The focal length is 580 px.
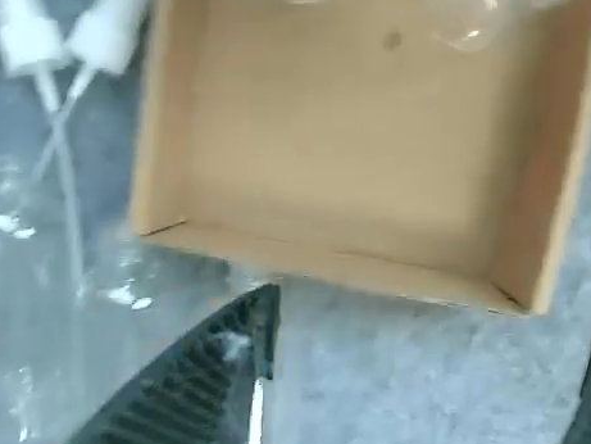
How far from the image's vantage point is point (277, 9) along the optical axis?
23.4 centimetres

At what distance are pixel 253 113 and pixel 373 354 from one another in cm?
11.6

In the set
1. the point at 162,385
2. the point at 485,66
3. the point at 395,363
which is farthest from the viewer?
the point at 395,363

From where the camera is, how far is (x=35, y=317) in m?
0.264

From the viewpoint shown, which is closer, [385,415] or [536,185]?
[536,185]

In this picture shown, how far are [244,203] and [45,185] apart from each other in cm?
8.5

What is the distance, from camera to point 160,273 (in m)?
0.257

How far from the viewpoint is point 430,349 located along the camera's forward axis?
0.252 metres

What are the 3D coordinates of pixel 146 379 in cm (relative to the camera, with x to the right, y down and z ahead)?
(-2.3, 2.4, 9.4)

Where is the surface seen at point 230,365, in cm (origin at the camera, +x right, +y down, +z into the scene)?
(-1.1, 2.5, 10.2)

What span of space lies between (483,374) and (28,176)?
213 mm

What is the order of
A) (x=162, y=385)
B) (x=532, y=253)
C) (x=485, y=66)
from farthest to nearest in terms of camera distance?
(x=485, y=66) > (x=532, y=253) > (x=162, y=385)

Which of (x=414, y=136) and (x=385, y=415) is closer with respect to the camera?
(x=414, y=136)

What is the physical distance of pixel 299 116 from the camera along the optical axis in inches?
9.46

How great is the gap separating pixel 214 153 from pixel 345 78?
0.207 feet

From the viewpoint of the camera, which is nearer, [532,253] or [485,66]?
[532,253]

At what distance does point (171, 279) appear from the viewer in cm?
25.7

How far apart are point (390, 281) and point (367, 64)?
0.294 ft

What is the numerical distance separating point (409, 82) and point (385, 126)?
0.067 ft

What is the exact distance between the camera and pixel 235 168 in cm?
24.6

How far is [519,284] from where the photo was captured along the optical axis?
21.4cm

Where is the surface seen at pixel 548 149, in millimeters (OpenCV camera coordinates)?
(96, -27, 212)

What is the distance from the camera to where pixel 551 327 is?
0.246 meters
